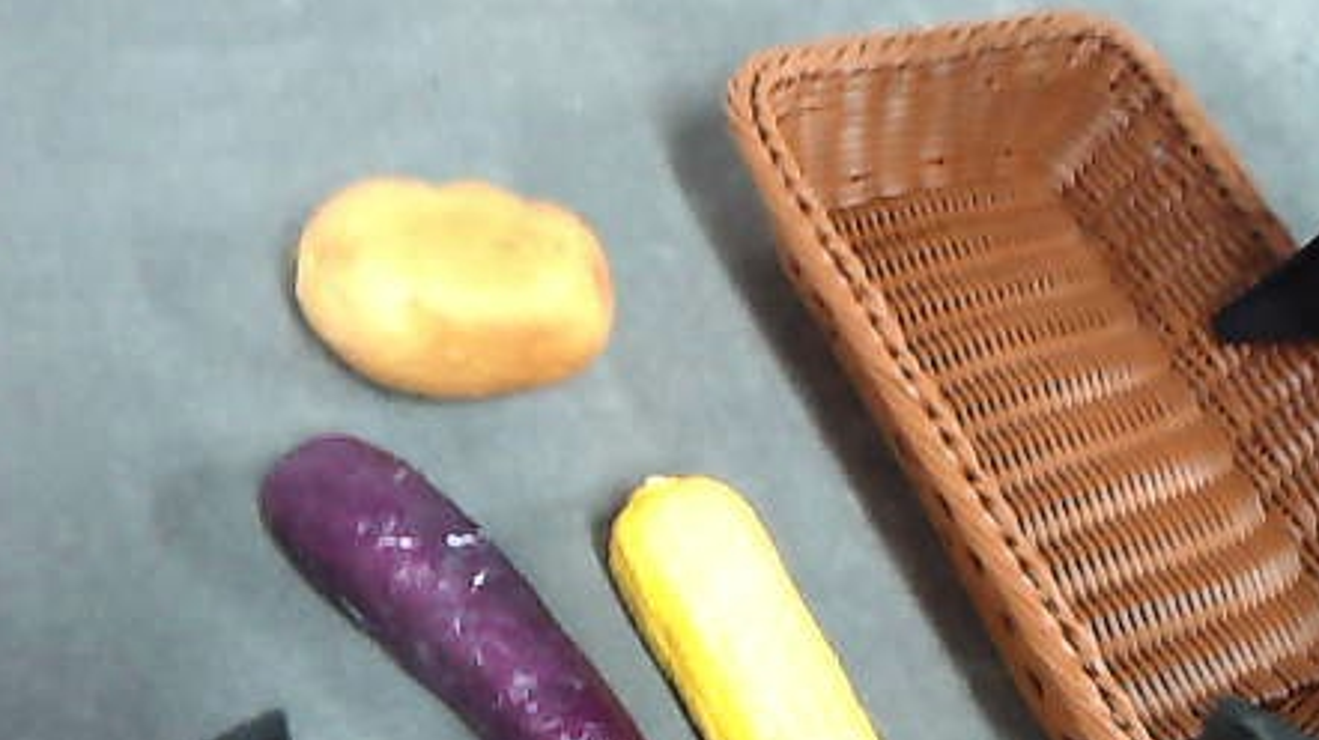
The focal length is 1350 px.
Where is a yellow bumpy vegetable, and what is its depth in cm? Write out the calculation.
Pixel: (711, 595)
Edge pixels: (705, 737), (839, 665)
Apparent size = √((839 - 705)² + (737 - 665)²) = 152 px
True size ≈ 4.1 cm
Distance = focal length × true size / apparent size = 1350 × 4.1 / 152 = 36.4 cm
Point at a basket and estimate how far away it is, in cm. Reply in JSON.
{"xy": [1183, 520], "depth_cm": 47.4}
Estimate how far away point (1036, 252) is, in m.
0.53
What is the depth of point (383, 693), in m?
0.36
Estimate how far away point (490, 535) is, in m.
0.40
